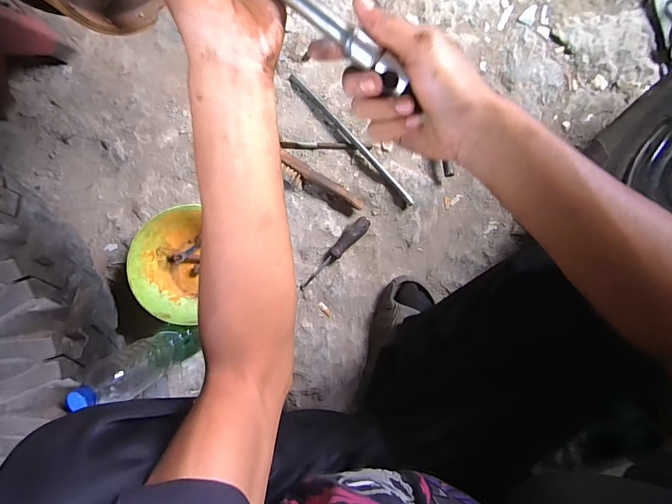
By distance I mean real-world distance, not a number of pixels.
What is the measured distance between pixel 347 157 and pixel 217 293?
19.10 inches

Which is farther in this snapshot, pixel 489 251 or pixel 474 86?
pixel 489 251

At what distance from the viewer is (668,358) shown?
0.24 m

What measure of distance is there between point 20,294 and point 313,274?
0.42 m

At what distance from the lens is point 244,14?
0.24 meters

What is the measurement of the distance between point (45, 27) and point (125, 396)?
598 mm

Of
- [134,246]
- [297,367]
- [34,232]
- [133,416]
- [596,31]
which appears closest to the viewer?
[133,416]

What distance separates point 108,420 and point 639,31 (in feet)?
3.79

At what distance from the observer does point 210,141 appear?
0.26 metres

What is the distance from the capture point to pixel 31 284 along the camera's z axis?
425 mm

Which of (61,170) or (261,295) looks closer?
(261,295)

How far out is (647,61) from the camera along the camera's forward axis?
0.79 m

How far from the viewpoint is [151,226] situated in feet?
1.99

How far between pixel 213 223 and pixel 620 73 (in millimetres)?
961

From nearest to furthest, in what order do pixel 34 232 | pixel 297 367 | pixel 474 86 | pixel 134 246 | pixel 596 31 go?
pixel 474 86 → pixel 34 232 → pixel 134 246 → pixel 297 367 → pixel 596 31

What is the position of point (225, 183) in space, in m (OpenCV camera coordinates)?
(-0.082, -0.050, 0.264)

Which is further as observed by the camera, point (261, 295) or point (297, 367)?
point (297, 367)

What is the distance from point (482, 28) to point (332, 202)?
1.608ft

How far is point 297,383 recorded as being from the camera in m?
0.65

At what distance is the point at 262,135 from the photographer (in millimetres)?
264

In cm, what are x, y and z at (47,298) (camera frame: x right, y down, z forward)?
(-35.3, 5.7, 43.9)

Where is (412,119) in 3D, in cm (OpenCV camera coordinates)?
(5.6, -9.8, 26.5)

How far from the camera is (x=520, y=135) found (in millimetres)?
249
